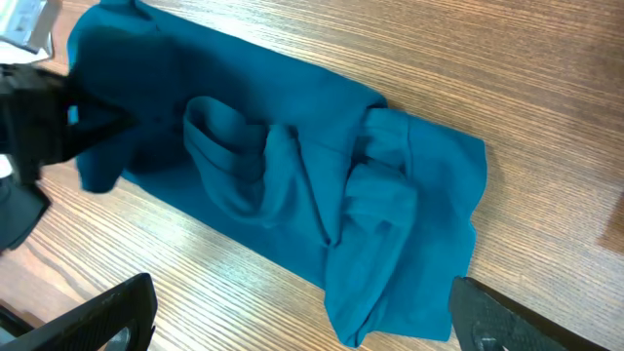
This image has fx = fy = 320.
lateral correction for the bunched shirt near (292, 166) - Left
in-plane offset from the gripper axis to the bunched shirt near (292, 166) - 1 centimeter left / 3 centimeters down
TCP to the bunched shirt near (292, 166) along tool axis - 18 centimeters
